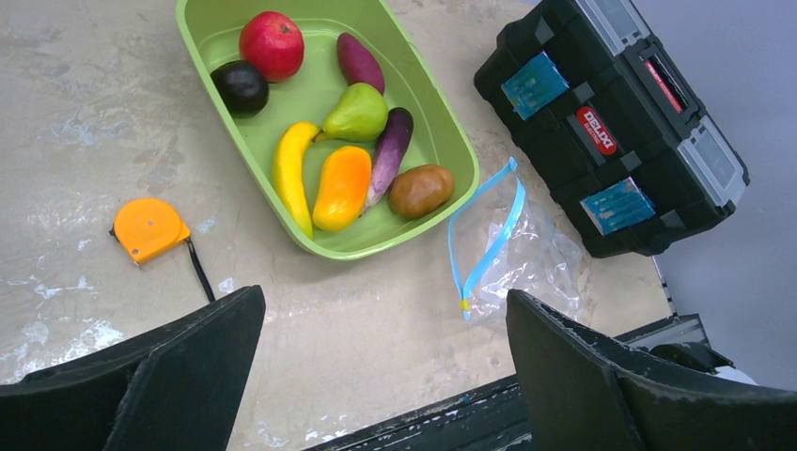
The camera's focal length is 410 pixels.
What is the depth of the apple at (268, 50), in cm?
49.6
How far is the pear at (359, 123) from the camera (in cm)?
51.1
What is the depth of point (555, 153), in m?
0.653
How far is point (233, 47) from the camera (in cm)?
50.1
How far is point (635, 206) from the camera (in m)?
0.586
